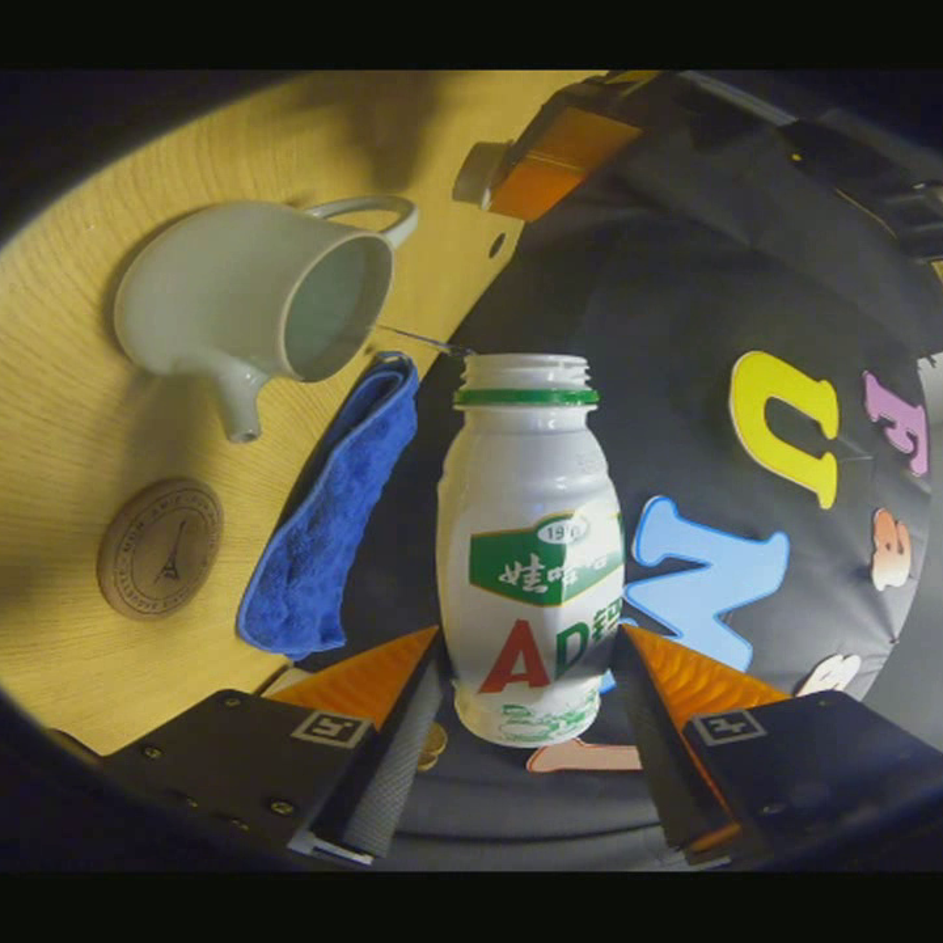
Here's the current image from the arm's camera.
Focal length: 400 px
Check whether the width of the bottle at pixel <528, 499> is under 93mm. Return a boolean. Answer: true
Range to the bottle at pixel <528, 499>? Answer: 0.100m.
